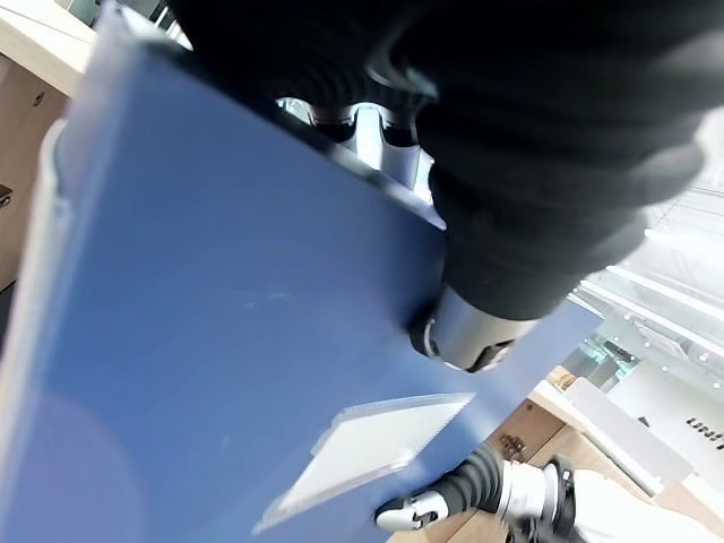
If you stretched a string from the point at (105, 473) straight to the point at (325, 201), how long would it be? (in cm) 8.9
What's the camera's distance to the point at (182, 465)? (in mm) 104
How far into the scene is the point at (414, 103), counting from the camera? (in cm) 7.5
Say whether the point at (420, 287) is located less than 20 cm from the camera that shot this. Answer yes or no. yes
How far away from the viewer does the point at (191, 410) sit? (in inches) 3.6
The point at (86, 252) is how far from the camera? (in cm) 5.9
